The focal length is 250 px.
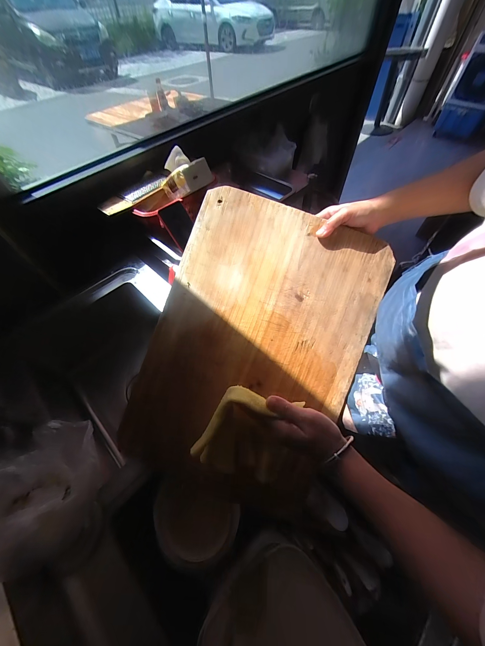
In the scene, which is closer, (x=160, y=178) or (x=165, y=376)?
(x=165, y=376)

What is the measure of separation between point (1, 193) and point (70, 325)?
0.360m

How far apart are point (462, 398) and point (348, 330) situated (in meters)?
0.205

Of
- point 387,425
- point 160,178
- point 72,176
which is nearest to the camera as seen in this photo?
point 387,425

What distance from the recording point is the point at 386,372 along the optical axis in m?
0.267

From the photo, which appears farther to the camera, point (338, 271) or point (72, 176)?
point (72, 176)

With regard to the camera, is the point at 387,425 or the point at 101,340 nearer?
the point at 387,425

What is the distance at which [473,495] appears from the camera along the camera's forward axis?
18.3 cm

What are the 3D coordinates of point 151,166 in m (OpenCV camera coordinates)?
(-0.280, -0.479, 0.738)

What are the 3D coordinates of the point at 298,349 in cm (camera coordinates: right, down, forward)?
(9.1, 4.4, 40.1)

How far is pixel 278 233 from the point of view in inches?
16.08

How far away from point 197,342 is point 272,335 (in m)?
0.127

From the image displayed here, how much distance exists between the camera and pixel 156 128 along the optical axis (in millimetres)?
1625

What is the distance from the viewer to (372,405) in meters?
0.350

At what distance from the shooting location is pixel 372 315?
0.400 m

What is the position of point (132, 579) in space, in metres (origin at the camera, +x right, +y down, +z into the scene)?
(-0.174, 0.406, 0.395)

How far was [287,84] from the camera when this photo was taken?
102.1 cm

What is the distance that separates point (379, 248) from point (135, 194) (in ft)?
2.094

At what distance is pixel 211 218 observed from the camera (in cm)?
40.7

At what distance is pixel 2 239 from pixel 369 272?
78.1cm

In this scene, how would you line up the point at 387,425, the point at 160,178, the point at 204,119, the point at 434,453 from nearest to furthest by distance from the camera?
the point at 434,453 < the point at 387,425 < the point at 160,178 < the point at 204,119

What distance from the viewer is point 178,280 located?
1.347ft

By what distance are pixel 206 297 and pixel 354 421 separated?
30.8 centimetres
